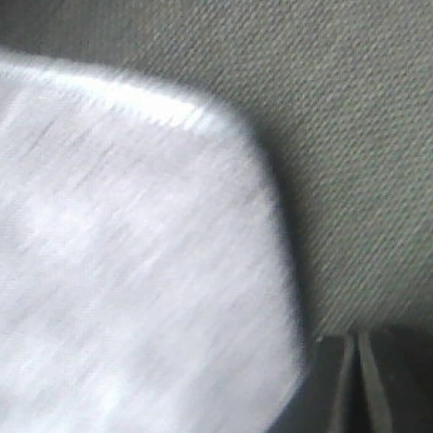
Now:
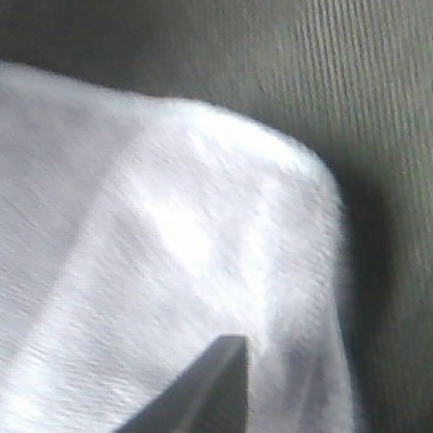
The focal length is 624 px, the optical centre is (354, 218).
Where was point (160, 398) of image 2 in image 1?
on the gripper
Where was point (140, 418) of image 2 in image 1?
on the gripper
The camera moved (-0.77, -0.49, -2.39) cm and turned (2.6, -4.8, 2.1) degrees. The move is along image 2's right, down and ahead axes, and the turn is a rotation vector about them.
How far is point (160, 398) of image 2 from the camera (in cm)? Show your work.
In image 1: it moves with the camera, so can't triangulate
Depth by eye ≈ 9.1 cm
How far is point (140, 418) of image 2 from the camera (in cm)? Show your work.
In image 1: it moves with the camera, so can't triangulate
Depth by eye ≈ 8.5 cm
